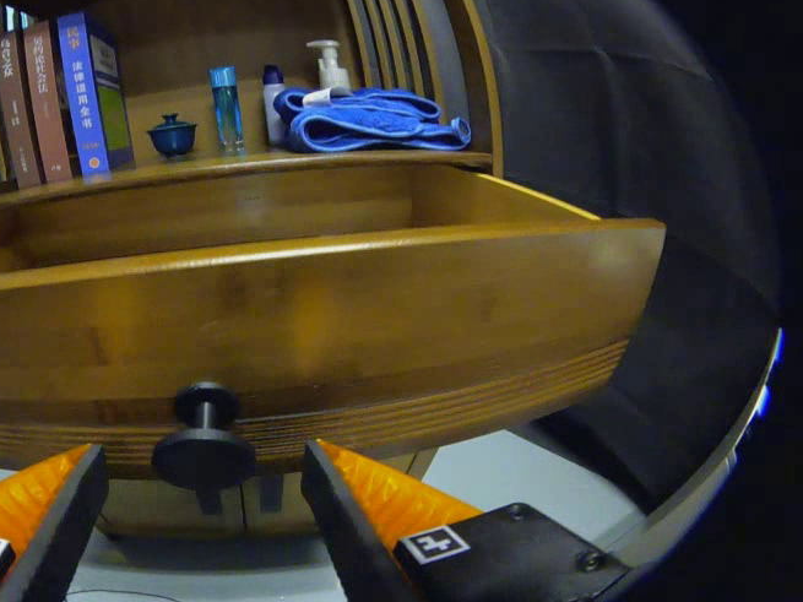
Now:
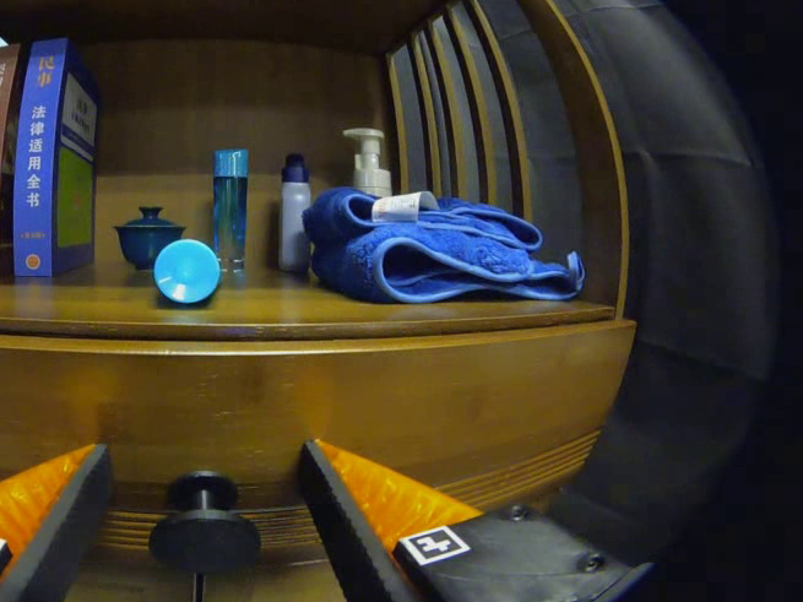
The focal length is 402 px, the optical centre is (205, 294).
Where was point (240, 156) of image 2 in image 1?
[229, 71]
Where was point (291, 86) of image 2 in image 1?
[263, 11]
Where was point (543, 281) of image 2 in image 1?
[436, 137]
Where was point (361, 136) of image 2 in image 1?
[320, 46]
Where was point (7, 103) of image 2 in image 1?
[51, 63]
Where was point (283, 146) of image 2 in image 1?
[261, 60]
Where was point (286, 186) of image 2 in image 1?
[266, 88]
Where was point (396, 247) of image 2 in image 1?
[312, 121]
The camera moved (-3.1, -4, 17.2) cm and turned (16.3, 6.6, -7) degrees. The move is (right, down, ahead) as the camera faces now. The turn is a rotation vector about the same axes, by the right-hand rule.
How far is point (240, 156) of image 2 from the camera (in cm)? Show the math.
Same point in image 1: (229, 71)
Lens distortion: too large to triangulate
Depth by eye ≈ 38.1 cm
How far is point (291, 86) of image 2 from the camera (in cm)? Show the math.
Same point in image 1: (263, 11)
Lens distortion: too large to triangulate
Depth by eye ≈ 47.2 cm
